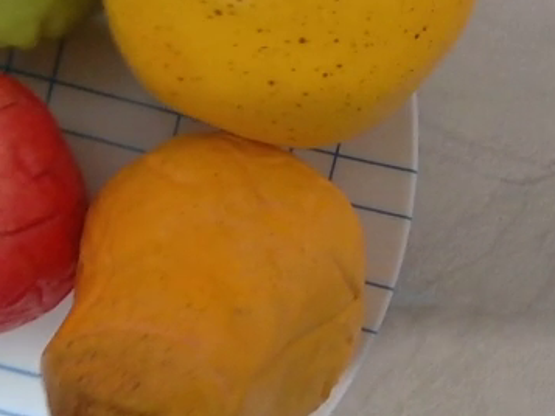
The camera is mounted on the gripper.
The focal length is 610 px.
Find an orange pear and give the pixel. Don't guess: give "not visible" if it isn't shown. (x=205, y=311)
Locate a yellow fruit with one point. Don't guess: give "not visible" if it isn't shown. (x=291, y=0)
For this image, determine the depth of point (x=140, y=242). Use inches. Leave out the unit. 4
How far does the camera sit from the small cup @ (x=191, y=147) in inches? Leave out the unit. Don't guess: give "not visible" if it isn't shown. not visible
